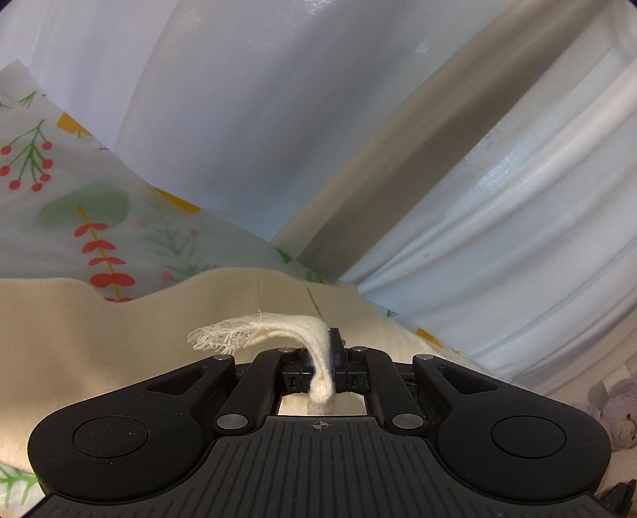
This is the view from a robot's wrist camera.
What depth does the camera see point x=159, y=41 at (millimeters)?
Answer:
Roughly 182 mm.
Need depth of point x=314, y=48 from the camera. Give it in millimeters.
Answer:
Roughly 200 mm.
camera to point x=105, y=318 distance pls
Give it in millimeters.
Answer:
Roughly 144 mm.
Please report the distance between the lens and point x=124, y=258. Give it in millimeters.
Answer:
Roughly 185 mm.
Need to know how much deeper point x=540, y=280 is than point x=285, y=222. Give it in millimeters.
Answer:
Roughly 57 mm.
how far point x=159, y=41 from point x=124, y=258
Give it in millimeters.
Answer:
Roughly 193 mm.
